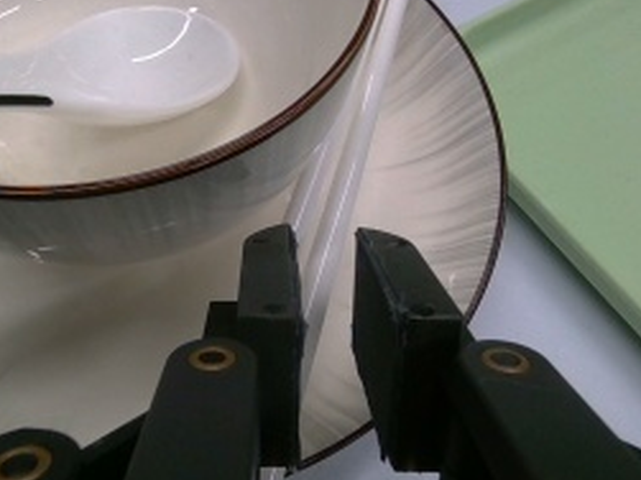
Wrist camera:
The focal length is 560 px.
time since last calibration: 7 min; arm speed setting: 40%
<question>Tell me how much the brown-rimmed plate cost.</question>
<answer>Can't tell from the photo.</answer>
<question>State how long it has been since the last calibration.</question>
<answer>It has been 7 minutes since the last calibration.</answer>
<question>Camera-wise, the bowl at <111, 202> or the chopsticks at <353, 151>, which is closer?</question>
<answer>the bowl</answer>
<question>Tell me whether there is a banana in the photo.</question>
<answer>No, there is no banana in view.</answer>
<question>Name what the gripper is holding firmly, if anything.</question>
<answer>Nothing, its jaws are open.</answer>
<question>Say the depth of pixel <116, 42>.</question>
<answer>0.146 metres</answer>
